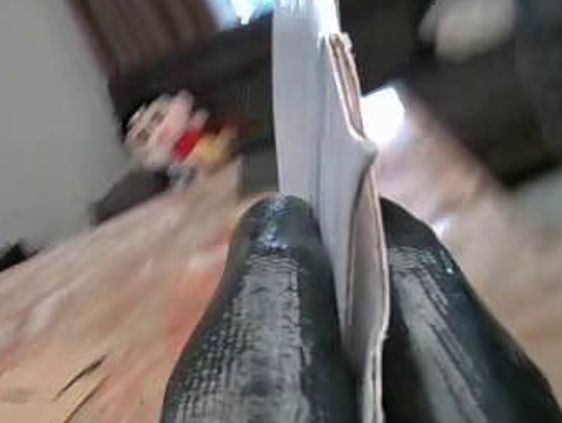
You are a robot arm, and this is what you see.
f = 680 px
Query: how about the point at (492, 247), is it farther than 620 millimetres from the camera
Write 1 for yes and 0 for no.
Result: 0
Query: What's the camera-distance offset of the point at (150, 237) beyond the point at (494, 207), in mm? Roughly is fine. Just the number.
Result: 333
Query: Distance, the point at (494, 207) to the point at (183, 205), in mm? Roughly is fine. Just the number.
Result: 466
